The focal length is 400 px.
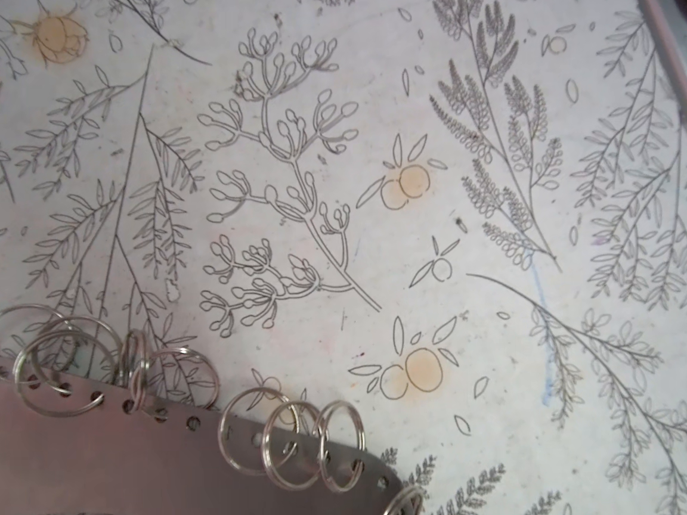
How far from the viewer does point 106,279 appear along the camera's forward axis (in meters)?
0.14

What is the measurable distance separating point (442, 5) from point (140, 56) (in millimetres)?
107

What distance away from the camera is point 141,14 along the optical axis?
0.16m

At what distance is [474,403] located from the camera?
4.54 inches

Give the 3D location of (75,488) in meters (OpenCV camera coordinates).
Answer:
(-0.081, 0.066, 0.126)

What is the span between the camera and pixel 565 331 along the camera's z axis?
0.12 meters

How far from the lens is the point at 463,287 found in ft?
0.41

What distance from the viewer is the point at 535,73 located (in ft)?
0.46

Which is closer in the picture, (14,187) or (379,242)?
(379,242)

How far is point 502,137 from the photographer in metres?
0.14

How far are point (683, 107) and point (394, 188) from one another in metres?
0.10

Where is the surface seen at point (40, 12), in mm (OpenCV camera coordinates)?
(-106, -80, 169)

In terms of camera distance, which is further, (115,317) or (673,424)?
(115,317)

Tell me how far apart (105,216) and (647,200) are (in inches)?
7.06

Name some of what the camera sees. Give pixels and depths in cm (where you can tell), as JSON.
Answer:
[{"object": "keyring", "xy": [139, 372]}, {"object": "floral table", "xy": [520, 368], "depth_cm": 11.6}]

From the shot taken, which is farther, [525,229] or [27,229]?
[27,229]

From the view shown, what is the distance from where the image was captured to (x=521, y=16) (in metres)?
0.14

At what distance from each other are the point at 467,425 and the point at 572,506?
0.124 ft
